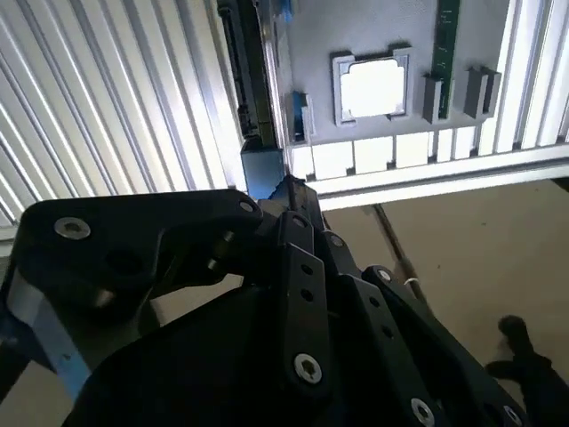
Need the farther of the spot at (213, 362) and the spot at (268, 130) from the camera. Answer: The spot at (268, 130)
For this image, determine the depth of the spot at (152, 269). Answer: Approximately 2.8 inches
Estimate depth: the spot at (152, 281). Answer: Approximately 2.7 inches
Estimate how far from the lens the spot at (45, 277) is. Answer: Approximately 2.4 inches
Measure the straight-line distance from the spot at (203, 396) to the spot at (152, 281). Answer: Approximately 1.0 inches
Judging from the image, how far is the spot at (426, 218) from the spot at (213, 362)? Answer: Approximately 54.4 inches
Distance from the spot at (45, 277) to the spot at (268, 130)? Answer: Approximately 4.7 inches
